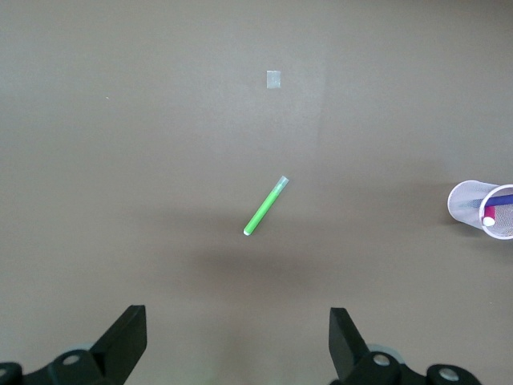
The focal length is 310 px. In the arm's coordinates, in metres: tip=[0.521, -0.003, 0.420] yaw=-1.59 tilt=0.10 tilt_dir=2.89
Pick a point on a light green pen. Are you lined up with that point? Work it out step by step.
Light green pen: pixel (264, 208)
Going straight down, the gripper lands at: (258, 186)
Error right in the image ≈ 0.011 m
Error up in the image ≈ -0.040 m
Image right, in the arm's axes = (cos(yaw), sin(yaw)) = (cos(-1.59), sin(-1.59)) = (-0.019, -1.000)
Image up, in the arm's axes = (-sin(yaw), cos(yaw)) = (1.000, -0.019)
Move = error right * image right + error up * image up = 0.011 * (-0.019, -1.000) + (-0.040) * (1.000, -0.019) = (-0.040, -0.010) m
Goal = tip + move = (0.521, -0.003) + (-0.040, -0.010) = (0.481, -0.013) m
Length of the move = sqrt((-0.040)^2 + (-0.010)^2) = 0.041 m
Lined up (within 0.02 m)? 0.041 >= 0.02, so no
